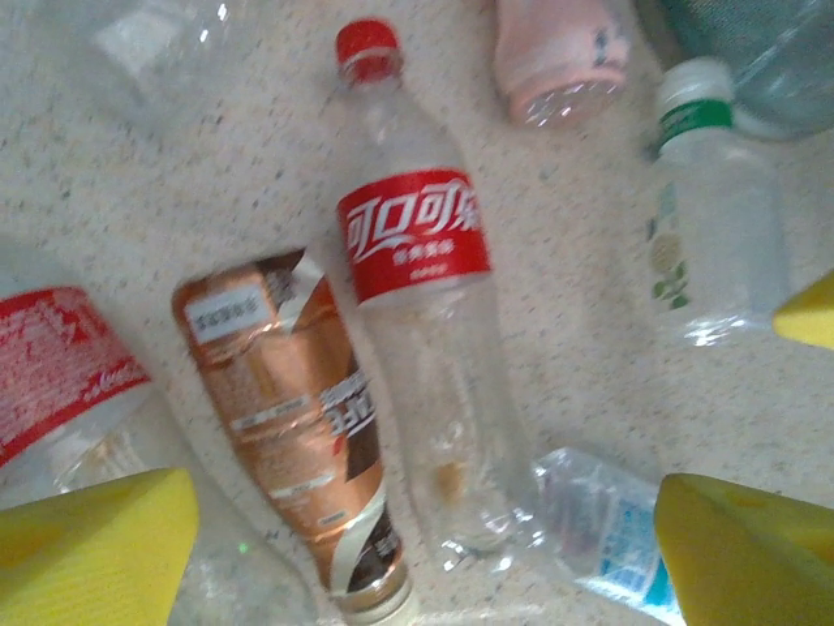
Prompt: Measure the width of the coppery-brown label located at (293, 417) from the image. Tell me briefly.
Response: Somewhere near 0.053 m.

Prompt: Okay, the coppery-brown label located at (293, 417) versus the pink bottle located at (560, 52): which one's closer to the camera? Answer in a sentence.
Response: The closer one is the coppery-brown label.

Prompt: Longest visible extent of the coppery-brown label located at (293, 417)? Tell me briefly.
Response: Around 0.145 m long.

Prompt: Give me the depth of the red label located at (417, 248). Tell me briefly.
Response: Estimated at 0.200 m.

